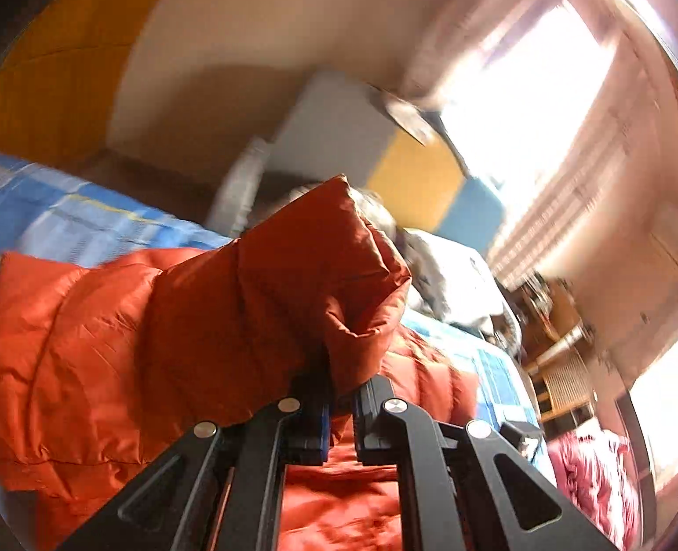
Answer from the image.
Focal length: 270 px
Guess how far the spot at pixel x=379, y=64 is from the lens. Give it in mm. Reply in plain English.

The spot at pixel x=379, y=64 sits about 890 millimetres away.

How far is the spot at pixel x=542, y=157 located from the spot at pixel x=379, y=64? Give it in mm. Reply in plain English.

Straight line: 927 millimetres.

Does the spot at pixel x=353, y=501 lie beyond 300 millimetres of the camera? (Y/N)

N

Out of the spot at pixel x=392, y=517 and the spot at pixel x=330, y=279, which one is the farther away? Reply in plain English.

The spot at pixel x=392, y=517 is the farther one.

Judging from the image, how far is the spot at pixel x=183, y=348 from the spot at pixel x=419, y=136? Give it in mm. Reply in plain English.

1050 millimetres or so.

Which is closer: the spot at pixel x=419, y=136, the spot at pixel x=183, y=348? Reply in plain English.

Going with the spot at pixel x=183, y=348.

How far is the spot at pixel x=542, y=157 from where the picture was taken? Give it in mm. Reply in plain English.

1008 millimetres, roughly.

